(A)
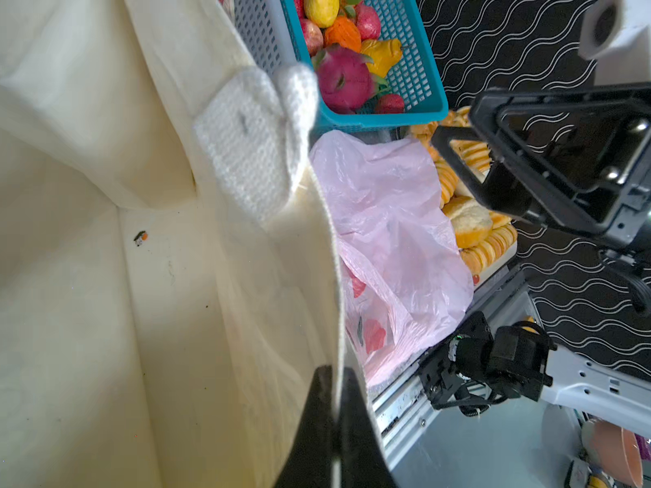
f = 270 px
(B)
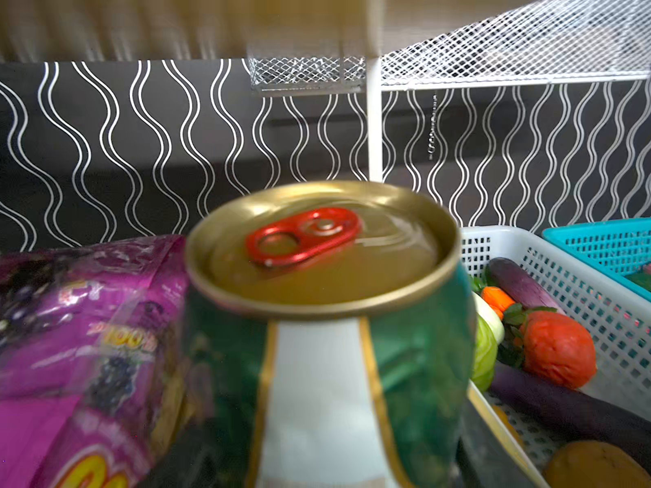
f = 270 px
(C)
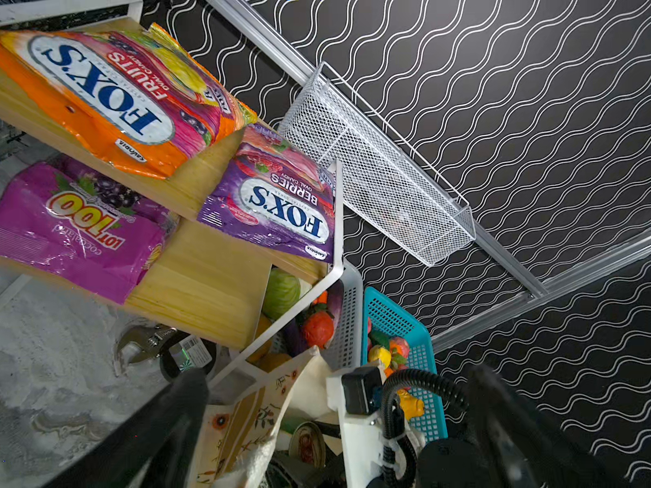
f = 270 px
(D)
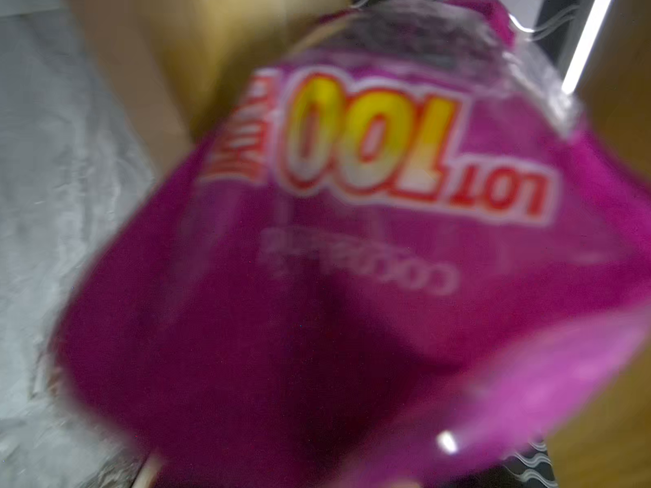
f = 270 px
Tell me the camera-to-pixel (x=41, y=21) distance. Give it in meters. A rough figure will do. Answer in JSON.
{"result_m": 0.16}
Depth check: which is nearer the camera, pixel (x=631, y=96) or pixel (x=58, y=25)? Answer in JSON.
{"result": "pixel (x=631, y=96)"}
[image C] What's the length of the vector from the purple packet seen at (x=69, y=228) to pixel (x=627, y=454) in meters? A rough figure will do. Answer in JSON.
{"result_m": 0.97}
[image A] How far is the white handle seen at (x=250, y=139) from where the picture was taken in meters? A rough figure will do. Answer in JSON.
{"result_m": 0.07}
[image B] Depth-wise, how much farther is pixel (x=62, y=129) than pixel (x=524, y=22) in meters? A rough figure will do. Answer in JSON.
{"result_m": 0.10}
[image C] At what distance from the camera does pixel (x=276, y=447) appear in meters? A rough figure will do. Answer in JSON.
{"result_m": 0.30}
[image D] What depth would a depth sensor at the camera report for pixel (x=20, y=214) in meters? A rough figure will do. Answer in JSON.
{"result_m": 0.16}
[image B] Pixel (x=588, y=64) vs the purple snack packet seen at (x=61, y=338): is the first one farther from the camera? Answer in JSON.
{"result": true}
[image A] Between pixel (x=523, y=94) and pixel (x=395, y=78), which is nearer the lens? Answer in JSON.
{"result": "pixel (x=523, y=94)"}
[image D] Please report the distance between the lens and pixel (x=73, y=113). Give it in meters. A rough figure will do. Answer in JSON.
{"result_m": 0.18}
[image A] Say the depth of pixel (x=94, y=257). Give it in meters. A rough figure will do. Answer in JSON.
{"result_m": 0.29}
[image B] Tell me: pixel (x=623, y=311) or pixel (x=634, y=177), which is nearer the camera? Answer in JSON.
{"result": "pixel (x=623, y=311)"}
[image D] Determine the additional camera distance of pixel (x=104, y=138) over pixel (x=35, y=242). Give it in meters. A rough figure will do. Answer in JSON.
{"result_m": 0.03}
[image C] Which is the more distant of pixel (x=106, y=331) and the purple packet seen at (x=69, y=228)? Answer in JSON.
{"result": "pixel (x=106, y=331)"}
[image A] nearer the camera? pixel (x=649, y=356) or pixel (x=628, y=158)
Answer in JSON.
{"result": "pixel (x=628, y=158)"}
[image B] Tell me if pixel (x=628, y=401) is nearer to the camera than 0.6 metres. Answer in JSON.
{"result": true}
